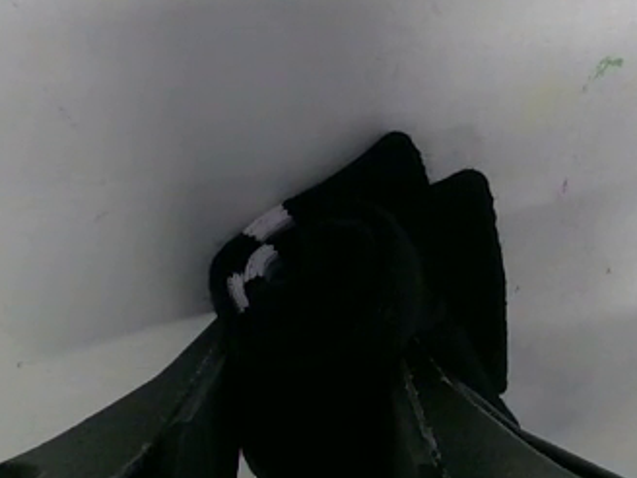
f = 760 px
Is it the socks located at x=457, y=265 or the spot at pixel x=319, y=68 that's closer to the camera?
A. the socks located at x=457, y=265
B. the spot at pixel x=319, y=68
B.
